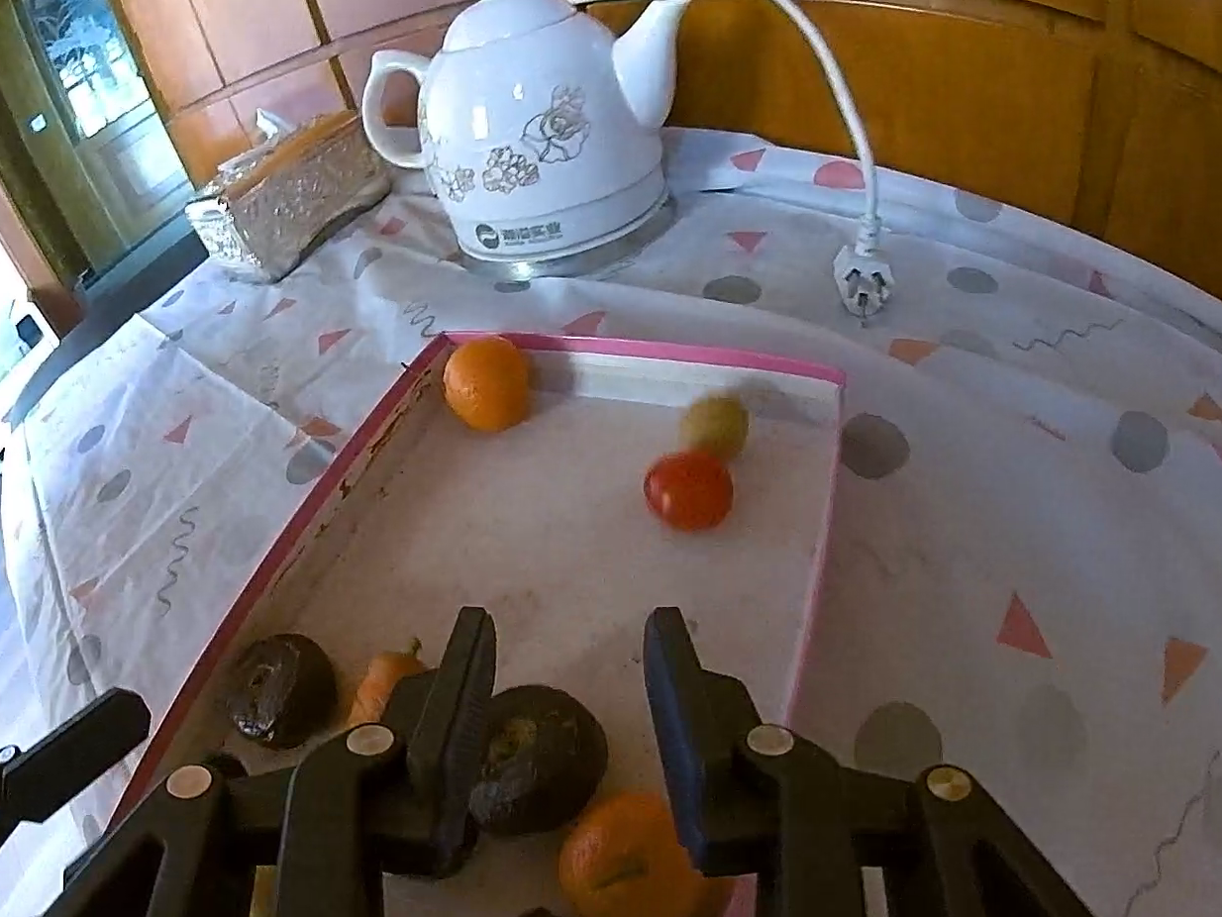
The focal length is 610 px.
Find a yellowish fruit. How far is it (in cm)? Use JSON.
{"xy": [716, 420], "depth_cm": 21.7}
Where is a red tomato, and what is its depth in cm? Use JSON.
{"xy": [688, 487], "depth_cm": 20.4}
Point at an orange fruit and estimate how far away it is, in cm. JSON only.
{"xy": [628, 876], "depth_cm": 11.4}
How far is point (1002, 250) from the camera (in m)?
0.278
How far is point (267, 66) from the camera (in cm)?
66.1
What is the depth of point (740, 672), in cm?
17.5
